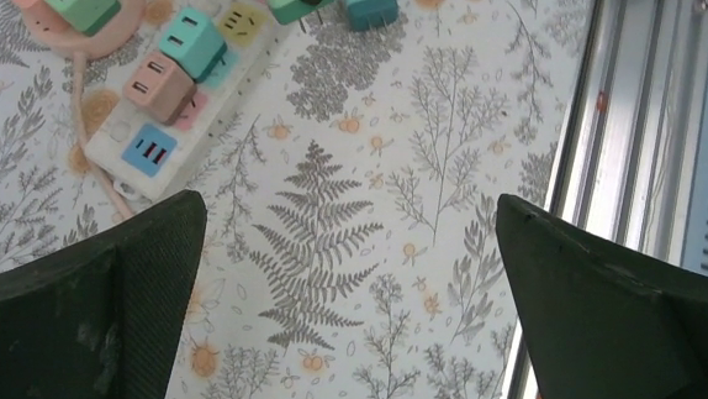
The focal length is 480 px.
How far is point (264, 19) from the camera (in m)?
0.40
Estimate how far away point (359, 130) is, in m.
0.40
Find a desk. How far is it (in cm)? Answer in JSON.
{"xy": [448, 129], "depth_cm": 39.4}
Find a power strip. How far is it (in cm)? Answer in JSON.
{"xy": [115, 141], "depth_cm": 38.1}
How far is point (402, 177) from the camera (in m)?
0.39
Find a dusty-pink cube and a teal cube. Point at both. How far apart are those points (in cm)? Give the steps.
Dusty-pink cube: pixel (158, 85), depth ~ 34.1 cm
Teal cube: pixel (189, 40), depth ~ 35.2 cm
Offset in the image plane ~ 3.9 cm
Depth offset = 35.2 - 34.1 = 1.1 cm
Total distance = sqrt(offset in the image plane**2 + depth offset**2) = sqrt(3.9**2 + 1.1**2) = 4.1 cm
